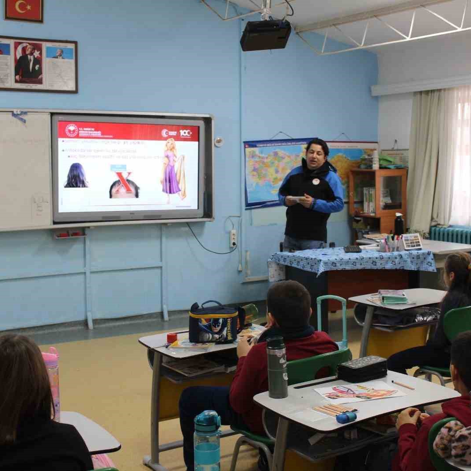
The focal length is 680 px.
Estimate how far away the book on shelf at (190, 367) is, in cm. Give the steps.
Edges: (162, 364), (225, 371)
True size parallel to the image plane ≈ 31.3 cm
Size in pixels = sqrt((225 - 162)^2 + (371 - 364)^2) = 63 px
Distance = focal length * true size / size in pixels = 680 * 31.3 / 63 = 337.8 cm
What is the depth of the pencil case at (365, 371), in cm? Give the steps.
Edges: (337, 375), (387, 364)
True size parallel to the image plane ≈ 19.5 cm
Size in pixels = sqrt((387 - 337)^2 + (375 - 364)^2) = 51 px
Distance = focal length * true size / size in pixels = 680 * 19.5 / 51 = 260.0 cm
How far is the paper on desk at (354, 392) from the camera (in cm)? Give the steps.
Edges: (315, 389), (404, 394)
True size parallel to the image plane ≈ 32.6 cm
Size in pixels = sqrt((404 - 315)^2 + (394 - 389)^2) = 89 px
Distance = focal length * true size / size in pixels = 680 * 32.6 / 89 = 249.1 cm
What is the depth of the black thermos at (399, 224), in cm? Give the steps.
Edges: (400, 212), (398, 235)
True size parallel to the image plane ≈ 21.5 cm
Size in pixels = sqrt((400 - 398)^2 + (235 - 212)^2) = 23 px
Distance = focal length * true size / size in pixels = 680 * 21.5 / 23 = 635.7 cm
